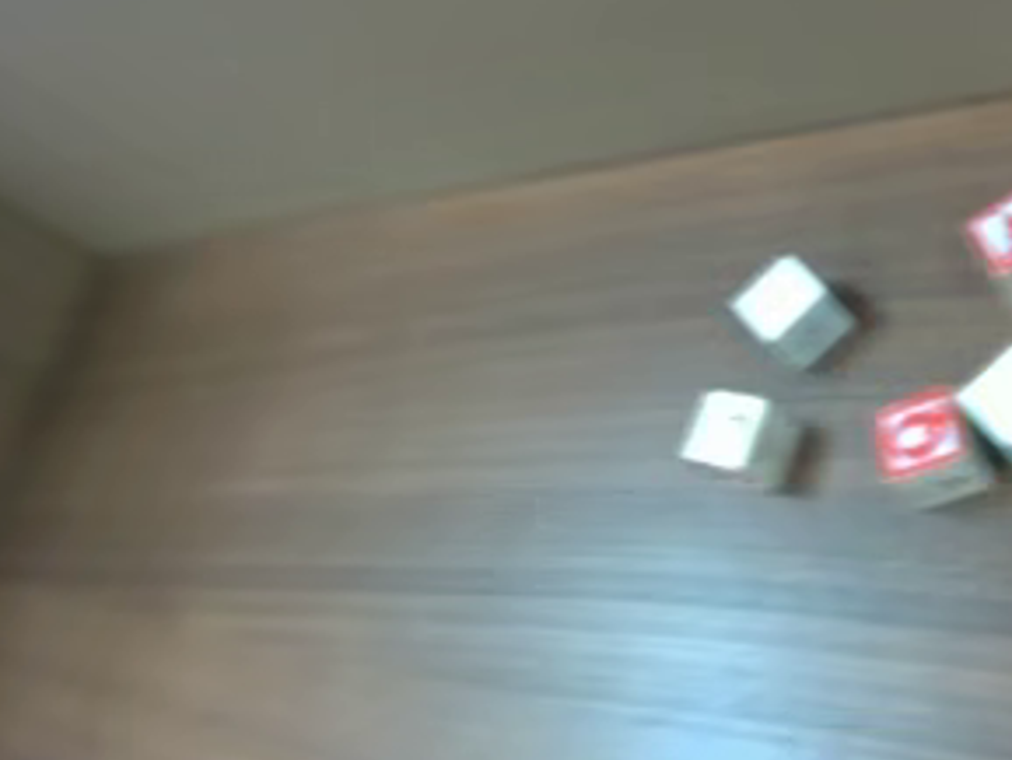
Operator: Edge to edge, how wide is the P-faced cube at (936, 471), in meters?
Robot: About 0.034 m.
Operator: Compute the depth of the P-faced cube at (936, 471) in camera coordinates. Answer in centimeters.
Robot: About 40.6 cm.
